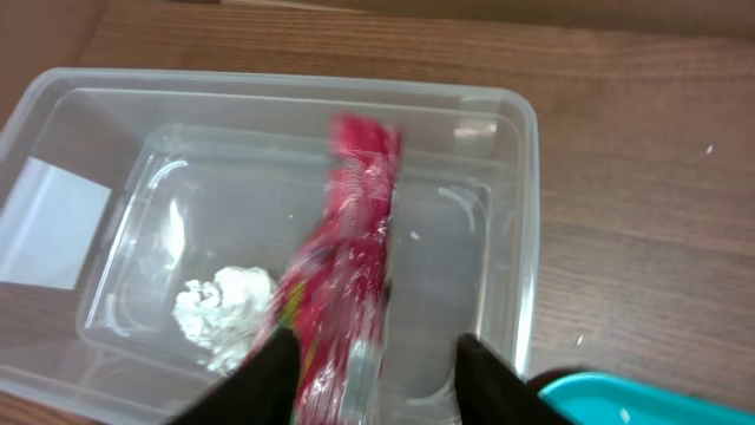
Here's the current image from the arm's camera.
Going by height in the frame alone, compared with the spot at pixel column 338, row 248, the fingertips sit lower.
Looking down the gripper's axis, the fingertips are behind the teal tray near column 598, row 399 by 86 mm.
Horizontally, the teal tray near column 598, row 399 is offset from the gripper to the right.
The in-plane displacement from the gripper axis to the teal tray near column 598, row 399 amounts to 133 mm right and 129 mm down.
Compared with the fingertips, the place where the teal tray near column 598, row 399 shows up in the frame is lower.
